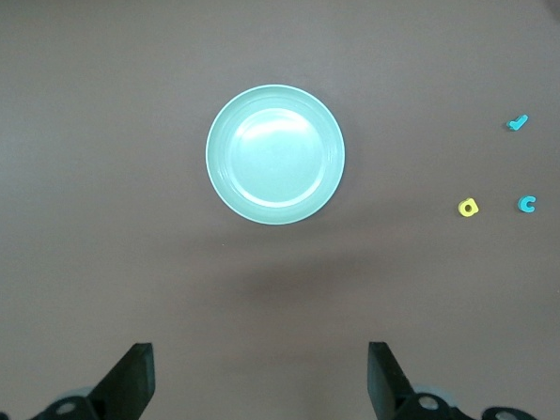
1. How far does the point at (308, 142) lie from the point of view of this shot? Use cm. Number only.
52.9
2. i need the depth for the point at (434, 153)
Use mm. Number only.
533
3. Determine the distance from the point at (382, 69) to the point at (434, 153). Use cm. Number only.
14.4
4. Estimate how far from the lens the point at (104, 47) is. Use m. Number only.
0.523
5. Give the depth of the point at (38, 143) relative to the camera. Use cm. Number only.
54.9
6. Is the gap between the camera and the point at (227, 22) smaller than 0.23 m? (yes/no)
no
